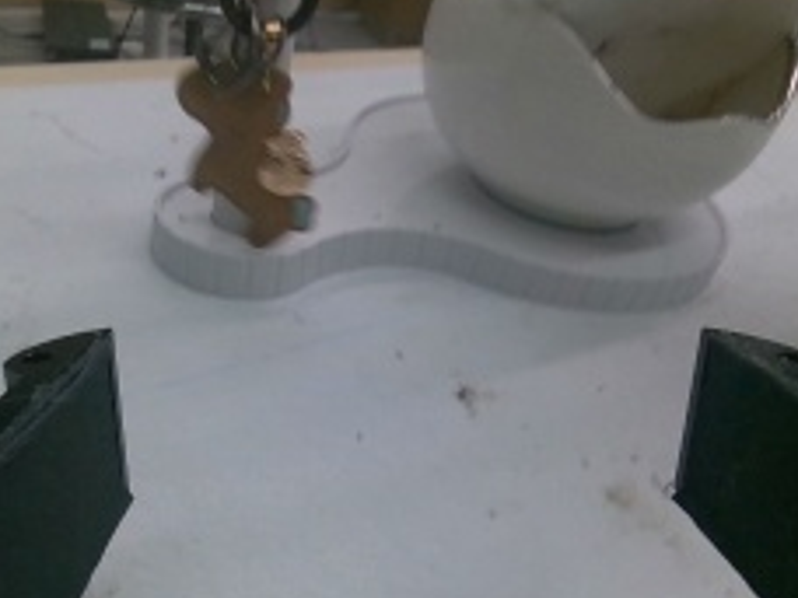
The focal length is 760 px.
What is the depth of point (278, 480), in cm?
19.0
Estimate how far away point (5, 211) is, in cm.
26.2
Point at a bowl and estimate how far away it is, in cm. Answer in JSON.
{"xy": [575, 106], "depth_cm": 24.5}
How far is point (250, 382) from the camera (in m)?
0.217
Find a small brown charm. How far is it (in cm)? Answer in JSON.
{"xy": [243, 148], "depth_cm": 23.5}
